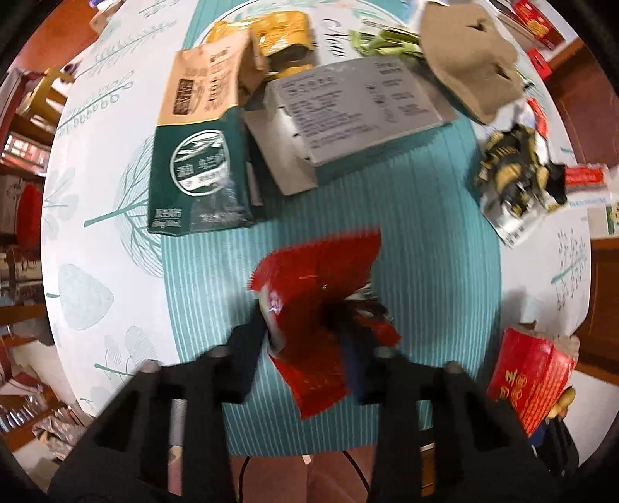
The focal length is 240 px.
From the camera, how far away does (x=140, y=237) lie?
0.136 metres

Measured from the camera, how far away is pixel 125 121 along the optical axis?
5.54 inches

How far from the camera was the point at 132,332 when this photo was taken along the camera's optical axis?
0.437 ft

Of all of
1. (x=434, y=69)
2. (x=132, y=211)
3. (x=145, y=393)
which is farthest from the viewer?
(x=132, y=211)

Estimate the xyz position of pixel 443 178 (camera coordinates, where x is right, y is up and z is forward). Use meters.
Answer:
(0.091, 0.044, 0.135)

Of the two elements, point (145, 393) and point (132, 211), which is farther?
point (132, 211)

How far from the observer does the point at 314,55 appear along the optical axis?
5.45 inches

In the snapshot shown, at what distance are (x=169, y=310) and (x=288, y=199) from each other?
105 mm

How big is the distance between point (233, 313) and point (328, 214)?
81 mm

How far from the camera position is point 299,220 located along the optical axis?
5.30 inches

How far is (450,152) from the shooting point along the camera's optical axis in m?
0.135

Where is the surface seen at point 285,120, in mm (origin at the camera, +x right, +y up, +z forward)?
(-11, 67, 116)

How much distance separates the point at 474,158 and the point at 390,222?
0.091 m

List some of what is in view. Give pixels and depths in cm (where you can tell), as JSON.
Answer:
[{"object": "crumpled shiny red snack bag", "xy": [321, 279]}, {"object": "flat grey cardboard box", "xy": [348, 108], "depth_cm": 11.5}]

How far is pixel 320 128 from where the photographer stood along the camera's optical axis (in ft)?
0.375

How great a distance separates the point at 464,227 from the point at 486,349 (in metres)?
0.098

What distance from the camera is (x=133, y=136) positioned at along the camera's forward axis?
5.50 inches

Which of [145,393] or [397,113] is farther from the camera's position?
[397,113]
